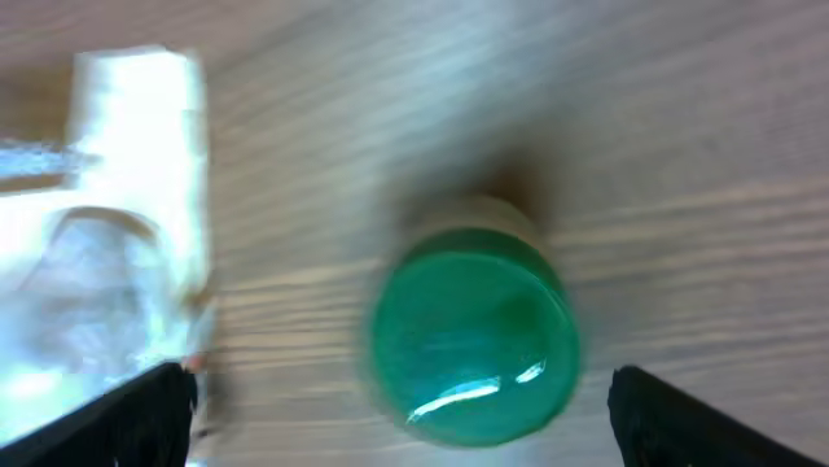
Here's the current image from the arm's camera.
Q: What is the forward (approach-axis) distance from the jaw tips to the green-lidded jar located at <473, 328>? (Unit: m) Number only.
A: 0.017
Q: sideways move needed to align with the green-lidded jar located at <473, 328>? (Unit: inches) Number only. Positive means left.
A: -0.6
